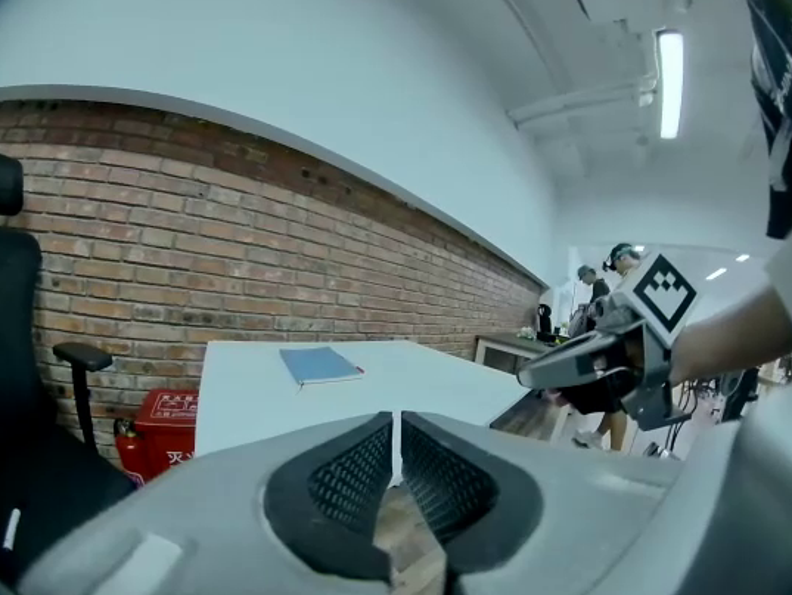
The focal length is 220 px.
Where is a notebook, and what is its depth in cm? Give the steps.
Pixel: (323, 366)
Edge pixels: (286, 367), (351, 363)
Apparent size = √((351 - 286)² + (367 - 363)²) = 65 px
Physical size ≈ 16.1 cm
Depth = focal length × physical size / apparent size = 220 × 16.1 / 65 = 54.5 cm
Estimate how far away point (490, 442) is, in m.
0.074
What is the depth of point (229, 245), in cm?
63.5
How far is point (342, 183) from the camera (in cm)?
88.5
